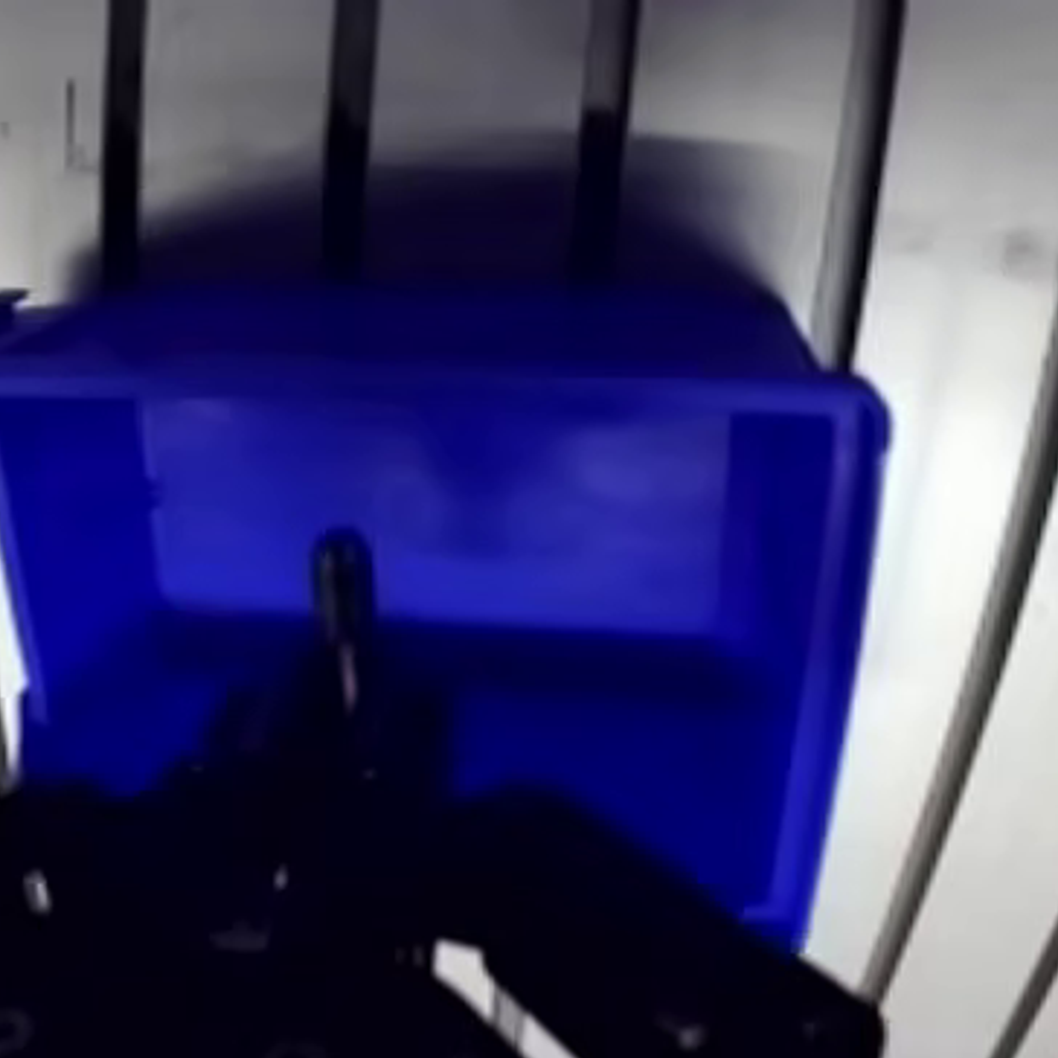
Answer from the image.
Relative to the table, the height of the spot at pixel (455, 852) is 11.3 centimeters.
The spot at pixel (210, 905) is 13.6 centimeters above the table.
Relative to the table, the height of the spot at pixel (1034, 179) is 0.0 centimeters.
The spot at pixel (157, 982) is 14.9 centimeters above the table.
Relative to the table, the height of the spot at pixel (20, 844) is 12.5 centimeters.
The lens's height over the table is 21.4 centimeters.
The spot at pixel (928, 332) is 0.0 centimeters above the table.
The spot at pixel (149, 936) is 14.3 centimeters above the table.
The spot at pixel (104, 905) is 13.9 centimeters above the table.
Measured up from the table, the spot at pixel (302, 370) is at 6.4 centimeters.
